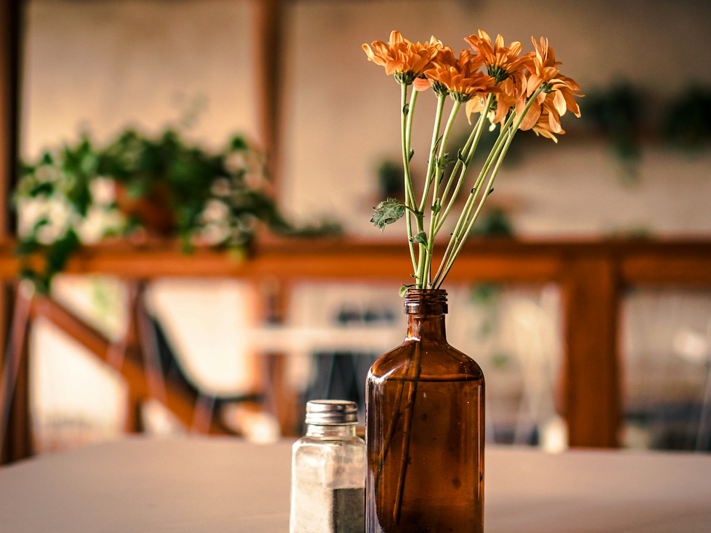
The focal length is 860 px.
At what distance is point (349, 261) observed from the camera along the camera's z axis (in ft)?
6.59

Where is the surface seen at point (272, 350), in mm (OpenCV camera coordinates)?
(-456, 462, 4724)

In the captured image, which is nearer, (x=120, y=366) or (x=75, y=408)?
(x=120, y=366)

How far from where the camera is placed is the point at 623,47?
5718 millimetres

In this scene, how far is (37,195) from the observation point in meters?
2.24

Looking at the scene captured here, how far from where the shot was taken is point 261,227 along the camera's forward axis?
2353mm

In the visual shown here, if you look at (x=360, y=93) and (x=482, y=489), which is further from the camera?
(x=360, y=93)

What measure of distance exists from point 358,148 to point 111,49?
190 centimetres

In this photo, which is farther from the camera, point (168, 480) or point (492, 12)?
point (492, 12)

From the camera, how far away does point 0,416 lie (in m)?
2.22

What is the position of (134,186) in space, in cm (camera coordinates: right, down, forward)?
(-55, -20, 216)

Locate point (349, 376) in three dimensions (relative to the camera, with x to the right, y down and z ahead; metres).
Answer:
(-0.03, 0.53, 4.17)

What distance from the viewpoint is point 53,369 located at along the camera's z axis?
5.50m

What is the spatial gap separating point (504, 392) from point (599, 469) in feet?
15.3

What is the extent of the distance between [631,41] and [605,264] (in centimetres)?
433

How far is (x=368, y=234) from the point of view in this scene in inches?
229

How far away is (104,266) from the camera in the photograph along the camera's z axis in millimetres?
2137

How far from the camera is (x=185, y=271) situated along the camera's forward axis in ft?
6.90

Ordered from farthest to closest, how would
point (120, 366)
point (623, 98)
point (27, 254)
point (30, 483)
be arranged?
point (623, 98)
point (120, 366)
point (27, 254)
point (30, 483)

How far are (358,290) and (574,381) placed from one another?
3.68 meters

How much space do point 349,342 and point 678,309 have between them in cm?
254

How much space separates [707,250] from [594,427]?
0.45 meters

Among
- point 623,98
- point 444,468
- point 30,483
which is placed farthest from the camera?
point 623,98
